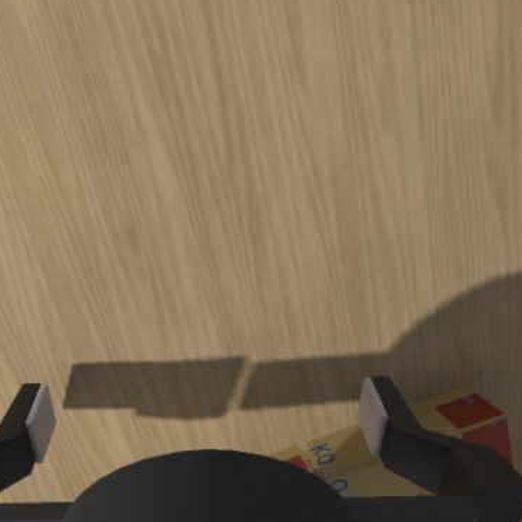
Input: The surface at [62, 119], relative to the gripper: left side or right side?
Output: left
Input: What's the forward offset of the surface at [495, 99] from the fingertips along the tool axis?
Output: 0.045 m
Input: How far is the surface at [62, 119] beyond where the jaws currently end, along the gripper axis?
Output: 0.030 m
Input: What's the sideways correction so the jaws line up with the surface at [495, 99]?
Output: 0.091 m right
